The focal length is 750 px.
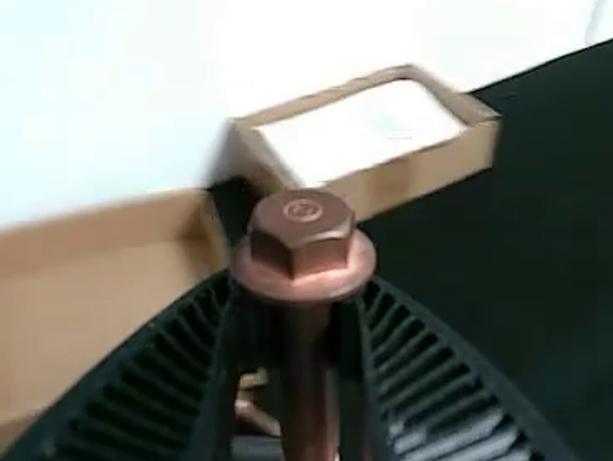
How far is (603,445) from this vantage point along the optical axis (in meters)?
0.43

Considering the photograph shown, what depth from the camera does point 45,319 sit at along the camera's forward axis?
492mm

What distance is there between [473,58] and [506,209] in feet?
0.60

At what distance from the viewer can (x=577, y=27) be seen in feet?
2.42

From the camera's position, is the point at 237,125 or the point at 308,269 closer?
the point at 308,269

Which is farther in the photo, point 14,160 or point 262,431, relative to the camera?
point 14,160

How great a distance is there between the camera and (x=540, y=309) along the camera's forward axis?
0.50 meters

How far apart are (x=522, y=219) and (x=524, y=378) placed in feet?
0.49

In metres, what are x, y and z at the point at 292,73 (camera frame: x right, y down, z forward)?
(-0.012, -0.125, 0.594)

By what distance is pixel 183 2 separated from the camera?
510mm

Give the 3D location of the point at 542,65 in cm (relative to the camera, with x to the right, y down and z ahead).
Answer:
(24.0, -16.7, 73.8)

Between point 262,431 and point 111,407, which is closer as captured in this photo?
point 111,407

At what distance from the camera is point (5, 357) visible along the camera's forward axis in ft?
1.55

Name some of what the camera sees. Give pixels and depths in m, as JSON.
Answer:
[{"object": "copper bolt", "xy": [307, 269], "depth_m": 0.115}]

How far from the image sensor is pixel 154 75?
1.745 ft

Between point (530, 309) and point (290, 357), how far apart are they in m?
0.41

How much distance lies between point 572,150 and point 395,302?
22.26 inches

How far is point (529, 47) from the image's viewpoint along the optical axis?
719 mm
